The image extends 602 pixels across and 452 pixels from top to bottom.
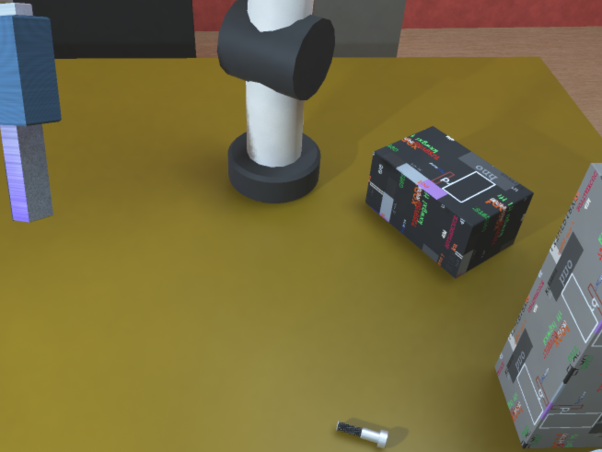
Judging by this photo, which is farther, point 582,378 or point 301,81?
point 301,81

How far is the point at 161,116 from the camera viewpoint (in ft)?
2.407

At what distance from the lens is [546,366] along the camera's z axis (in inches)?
16.08

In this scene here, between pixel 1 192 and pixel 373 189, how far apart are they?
0.385 meters

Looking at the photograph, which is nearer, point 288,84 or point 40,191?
point 40,191

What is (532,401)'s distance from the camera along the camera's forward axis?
1.407 ft

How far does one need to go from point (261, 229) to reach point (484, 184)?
21.4cm

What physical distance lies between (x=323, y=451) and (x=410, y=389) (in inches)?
3.42

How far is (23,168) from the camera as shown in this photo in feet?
0.986

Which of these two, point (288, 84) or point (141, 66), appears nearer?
point (288, 84)

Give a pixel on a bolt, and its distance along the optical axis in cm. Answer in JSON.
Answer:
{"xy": [365, 434], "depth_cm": 43.7}

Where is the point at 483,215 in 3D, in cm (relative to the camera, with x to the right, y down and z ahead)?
(15.7, -0.9, 52.7)

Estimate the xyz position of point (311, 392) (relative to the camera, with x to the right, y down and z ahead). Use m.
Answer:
(0.008, 0.129, 0.469)

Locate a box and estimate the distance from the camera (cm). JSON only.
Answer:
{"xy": [446, 199], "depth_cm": 54.1}

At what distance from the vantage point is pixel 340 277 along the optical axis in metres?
0.557

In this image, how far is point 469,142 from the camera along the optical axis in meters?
0.724

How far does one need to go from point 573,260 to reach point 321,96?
1.552 ft

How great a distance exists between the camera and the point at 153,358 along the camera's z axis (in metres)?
0.483

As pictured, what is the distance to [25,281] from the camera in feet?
1.753
